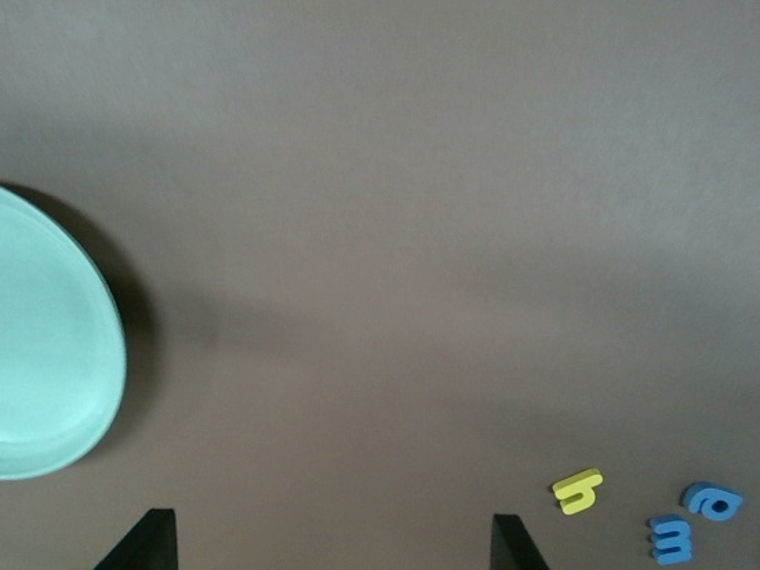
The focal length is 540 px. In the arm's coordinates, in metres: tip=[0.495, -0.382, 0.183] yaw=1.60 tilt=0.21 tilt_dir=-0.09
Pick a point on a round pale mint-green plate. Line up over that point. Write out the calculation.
Round pale mint-green plate: pixel (22, 327)
Going straight down, the gripper lands at: (359, 347)
Offset right in the image ≈ -0.217 m
Offset up in the image ≈ 0.016 m
Image right, in the arm's axes = (cos(yaw), sin(yaw)) = (cos(1.60), sin(1.60)) = (-0.029, 1.000)
Image up, in the arm's axes = (-sin(yaw), cos(yaw)) = (-1.000, -0.029)
Move = offset right × image right + offset up × image up = -0.217 × (-0.029, 1.000) + 0.016 × (-1.000, -0.029) = (-0.010, -0.217) m
Target = tip + move = (0.495, -0.382) + (-0.010, -0.217) = (0.485, -0.599) m
Distance to move = √((-0.010)² + (-0.217)²) = 0.217 m
Already lined up (within 0.02 m)? 0.217 ≥ 0.02, so no
